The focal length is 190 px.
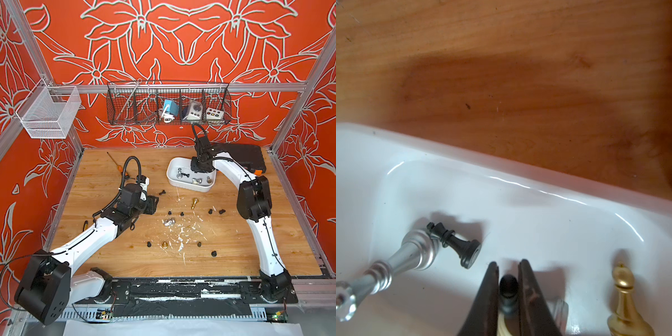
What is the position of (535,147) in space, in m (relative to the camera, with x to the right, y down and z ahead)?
(0.024, -0.015, 0.143)

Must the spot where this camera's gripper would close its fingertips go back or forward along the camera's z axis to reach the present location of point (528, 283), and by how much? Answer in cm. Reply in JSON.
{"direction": "back", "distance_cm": 1.8}

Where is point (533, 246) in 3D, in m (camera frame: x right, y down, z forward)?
(0.023, 0.055, 0.144)

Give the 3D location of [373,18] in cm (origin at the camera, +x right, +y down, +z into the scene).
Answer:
(-12.3, -13.2, 17.9)

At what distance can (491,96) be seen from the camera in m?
0.15

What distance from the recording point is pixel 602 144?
131mm

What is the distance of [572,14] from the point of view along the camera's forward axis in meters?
0.14

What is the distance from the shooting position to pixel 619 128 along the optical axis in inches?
5.06

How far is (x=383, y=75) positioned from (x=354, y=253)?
150mm

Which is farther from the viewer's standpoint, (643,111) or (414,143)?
(643,111)

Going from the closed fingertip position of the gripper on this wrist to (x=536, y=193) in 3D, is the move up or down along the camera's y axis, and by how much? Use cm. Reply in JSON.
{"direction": "up", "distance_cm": 3.1}

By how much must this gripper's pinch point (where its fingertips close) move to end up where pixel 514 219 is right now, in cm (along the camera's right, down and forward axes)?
(0.5, -1.1, 5.1)

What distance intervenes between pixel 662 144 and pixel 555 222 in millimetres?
86

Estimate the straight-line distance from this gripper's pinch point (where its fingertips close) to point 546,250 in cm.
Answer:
5.5

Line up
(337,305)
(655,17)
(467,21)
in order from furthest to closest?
(467,21) > (655,17) > (337,305)

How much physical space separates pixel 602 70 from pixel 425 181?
160 millimetres

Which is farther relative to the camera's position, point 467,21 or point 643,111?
point 467,21

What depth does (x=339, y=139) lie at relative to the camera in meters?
0.11

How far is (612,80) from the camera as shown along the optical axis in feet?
0.43

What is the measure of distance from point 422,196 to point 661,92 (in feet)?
0.64

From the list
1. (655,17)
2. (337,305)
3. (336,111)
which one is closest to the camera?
(337,305)

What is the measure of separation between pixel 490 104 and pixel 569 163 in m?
0.07

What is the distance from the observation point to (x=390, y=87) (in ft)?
0.57

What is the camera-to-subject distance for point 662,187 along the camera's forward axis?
12.2cm

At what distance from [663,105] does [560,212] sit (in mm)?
96

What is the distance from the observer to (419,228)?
0.17 meters

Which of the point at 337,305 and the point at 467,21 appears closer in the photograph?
the point at 337,305
